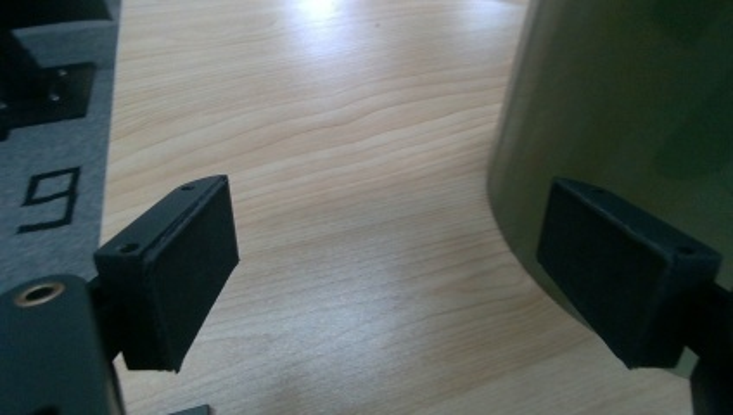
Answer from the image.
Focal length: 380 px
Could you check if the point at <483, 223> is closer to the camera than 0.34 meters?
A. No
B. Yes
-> B. Yes
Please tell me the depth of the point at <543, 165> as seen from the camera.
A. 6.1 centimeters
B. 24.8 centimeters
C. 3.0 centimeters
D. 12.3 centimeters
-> D. 12.3 centimeters
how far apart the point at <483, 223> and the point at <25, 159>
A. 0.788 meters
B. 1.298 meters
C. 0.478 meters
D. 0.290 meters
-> B. 1.298 meters
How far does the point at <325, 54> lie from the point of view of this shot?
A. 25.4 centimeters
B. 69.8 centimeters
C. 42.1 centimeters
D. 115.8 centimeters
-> A. 25.4 centimeters
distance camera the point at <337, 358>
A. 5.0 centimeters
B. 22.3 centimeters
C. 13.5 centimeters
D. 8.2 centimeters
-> C. 13.5 centimeters
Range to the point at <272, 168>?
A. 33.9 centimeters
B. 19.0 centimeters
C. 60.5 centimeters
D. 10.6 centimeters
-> B. 19.0 centimeters
